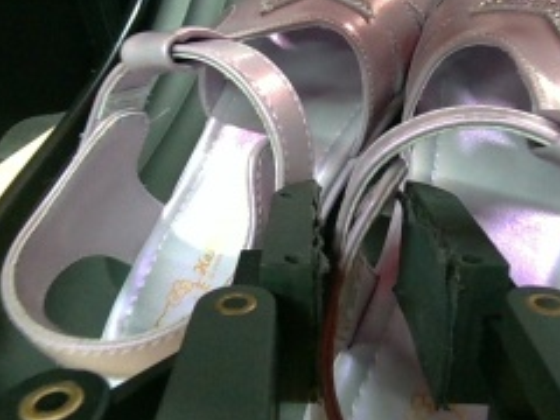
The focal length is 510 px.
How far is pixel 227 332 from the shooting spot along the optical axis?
0.07m

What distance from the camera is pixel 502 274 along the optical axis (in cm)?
7.3

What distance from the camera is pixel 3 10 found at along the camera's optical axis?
157.7 centimetres

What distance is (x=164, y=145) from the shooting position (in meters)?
0.21

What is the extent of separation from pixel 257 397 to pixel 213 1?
0.22 m

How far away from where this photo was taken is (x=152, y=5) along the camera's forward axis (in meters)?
0.24

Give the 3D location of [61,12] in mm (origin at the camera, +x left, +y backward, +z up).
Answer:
(730, -1729, 664)

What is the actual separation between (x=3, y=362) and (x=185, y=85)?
0.411ft

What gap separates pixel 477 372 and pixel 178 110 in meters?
0.17

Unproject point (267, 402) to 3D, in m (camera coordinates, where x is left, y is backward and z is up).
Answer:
(0.001, -0.055, -0.020)

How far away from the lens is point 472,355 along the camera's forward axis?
76 millimetres

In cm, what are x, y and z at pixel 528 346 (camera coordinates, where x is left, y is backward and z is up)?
(-3.1, -6.1, -1.7)

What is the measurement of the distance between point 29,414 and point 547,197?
0.12 meters

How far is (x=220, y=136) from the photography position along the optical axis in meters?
0.18

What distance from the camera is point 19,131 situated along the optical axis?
174.8cm

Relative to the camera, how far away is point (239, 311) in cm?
7.0
